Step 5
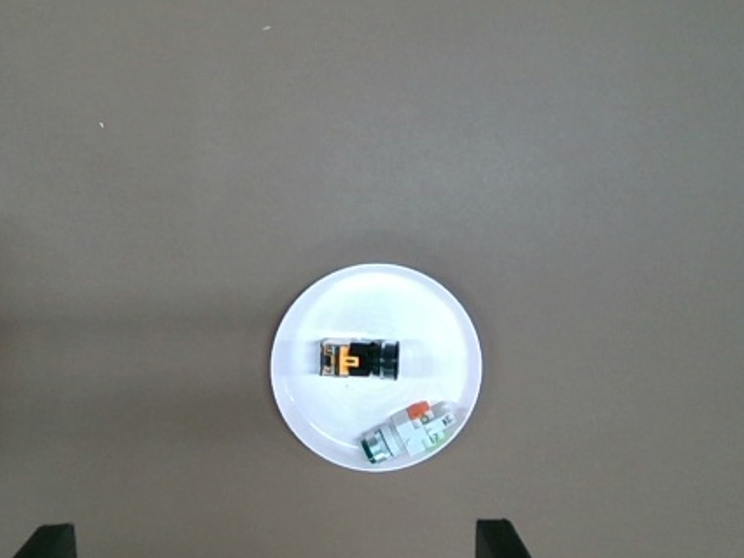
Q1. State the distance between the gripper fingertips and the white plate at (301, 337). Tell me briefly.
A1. Something like 17.3 in.

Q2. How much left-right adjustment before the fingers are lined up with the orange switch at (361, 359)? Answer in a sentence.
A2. It's 1.9 in to the right.

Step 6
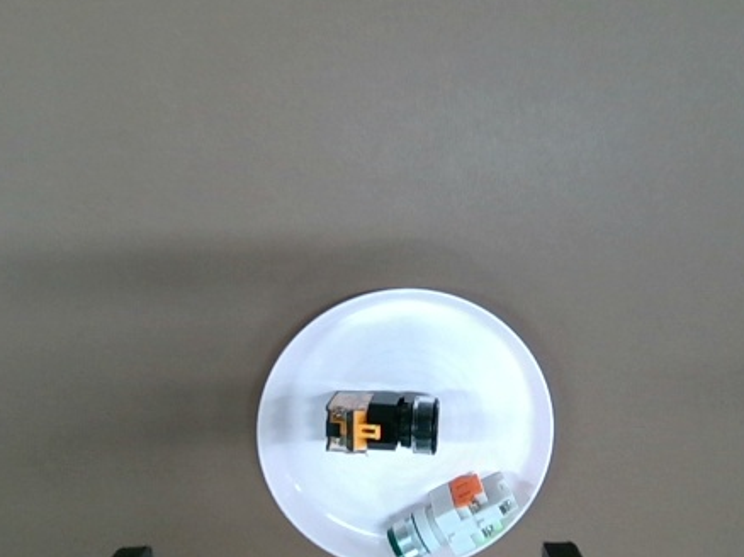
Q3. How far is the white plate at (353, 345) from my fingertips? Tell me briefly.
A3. approx 9.9 in

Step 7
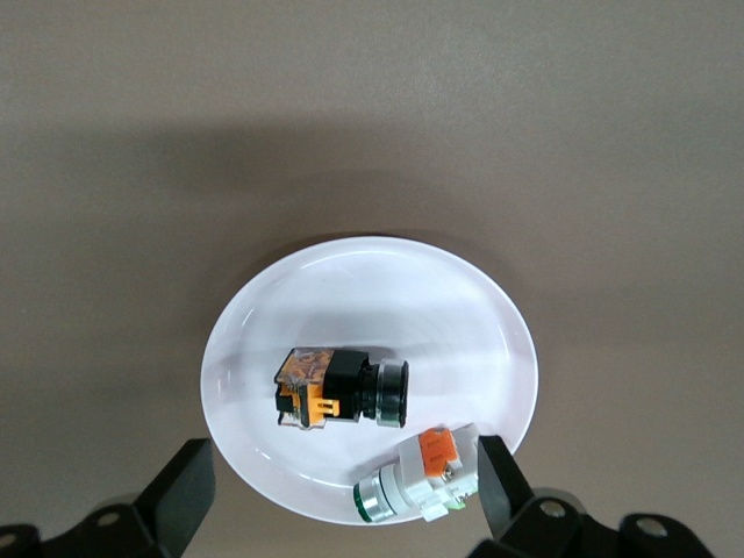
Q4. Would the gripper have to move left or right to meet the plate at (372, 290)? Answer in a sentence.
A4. It's right for the plate at (372, 290).

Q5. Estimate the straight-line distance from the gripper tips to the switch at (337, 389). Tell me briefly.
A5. My estimate: 2.3 in.

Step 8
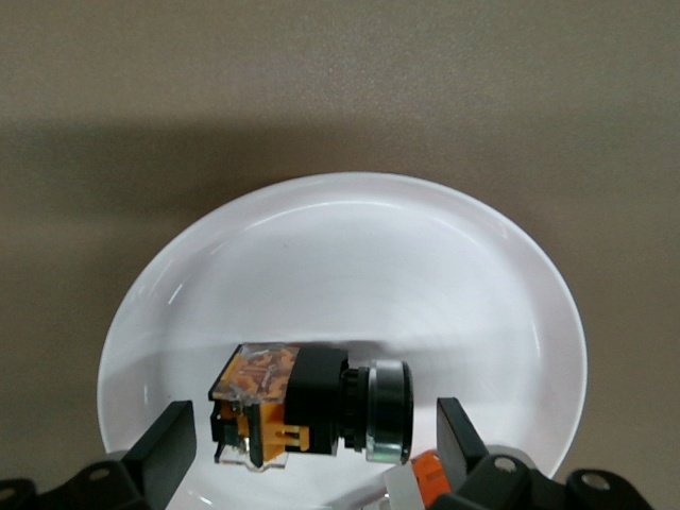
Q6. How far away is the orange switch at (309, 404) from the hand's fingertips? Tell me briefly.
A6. Around 1.3 in to the orange switch at (309, 404).

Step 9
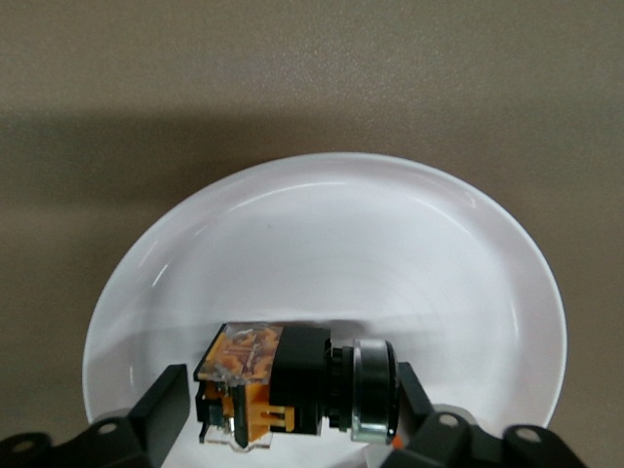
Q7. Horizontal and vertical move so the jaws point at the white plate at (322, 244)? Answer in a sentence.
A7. Shift it 0.5 in to the right and 2.3 in up.

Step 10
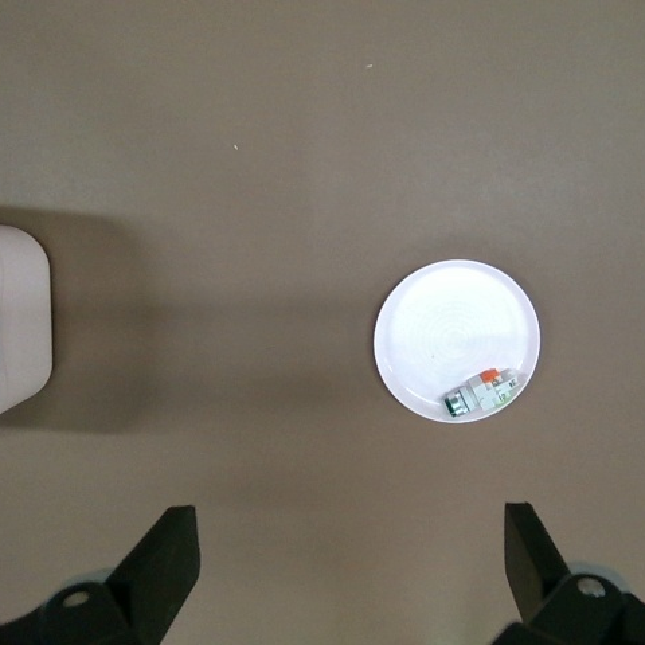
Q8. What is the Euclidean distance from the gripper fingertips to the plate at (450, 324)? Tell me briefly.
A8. 17.2 in from the fingertips.

